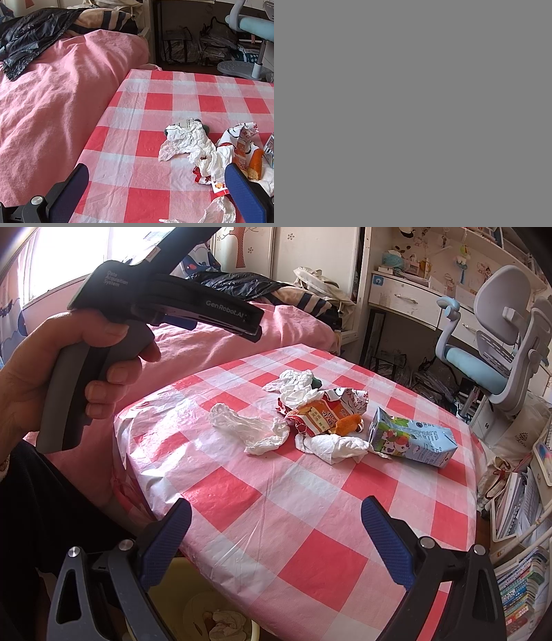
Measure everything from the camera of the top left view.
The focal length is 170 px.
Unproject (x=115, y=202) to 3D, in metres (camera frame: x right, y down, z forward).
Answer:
(-0.031, 0.121, 0.203)

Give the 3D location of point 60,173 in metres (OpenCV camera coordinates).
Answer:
(-0.124, 0.094, 0.236)

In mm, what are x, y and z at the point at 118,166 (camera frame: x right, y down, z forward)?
(-30, 83, 246)

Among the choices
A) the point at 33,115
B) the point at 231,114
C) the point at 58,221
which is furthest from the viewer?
the point at 231,114

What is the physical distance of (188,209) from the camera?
184 millimetres

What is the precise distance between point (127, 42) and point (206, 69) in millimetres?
976

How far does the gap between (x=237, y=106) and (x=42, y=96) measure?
42.1cm

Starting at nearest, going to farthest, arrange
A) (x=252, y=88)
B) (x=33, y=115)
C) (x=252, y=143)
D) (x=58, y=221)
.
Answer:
(x=58, y=221) → (x=252, y=143) → (x=33, y=115) → (x=252, y=88)

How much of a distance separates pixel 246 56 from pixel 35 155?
1.499 m

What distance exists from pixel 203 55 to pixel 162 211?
1349 mm

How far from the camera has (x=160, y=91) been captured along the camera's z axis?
37.9 cm

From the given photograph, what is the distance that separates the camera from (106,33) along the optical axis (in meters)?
0.548

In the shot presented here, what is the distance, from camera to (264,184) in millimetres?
165

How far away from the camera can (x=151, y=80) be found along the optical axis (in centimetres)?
41.2

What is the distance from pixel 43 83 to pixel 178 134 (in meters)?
0.324

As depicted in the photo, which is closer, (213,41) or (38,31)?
(38,31)

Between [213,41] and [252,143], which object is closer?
[252,143]

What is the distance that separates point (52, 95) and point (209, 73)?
1235mm

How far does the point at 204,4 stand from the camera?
1.230 metres

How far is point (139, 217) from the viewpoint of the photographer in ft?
0.604

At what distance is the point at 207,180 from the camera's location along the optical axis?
206 mm

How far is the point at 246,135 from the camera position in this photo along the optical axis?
231mm

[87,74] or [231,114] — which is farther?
[87,74]
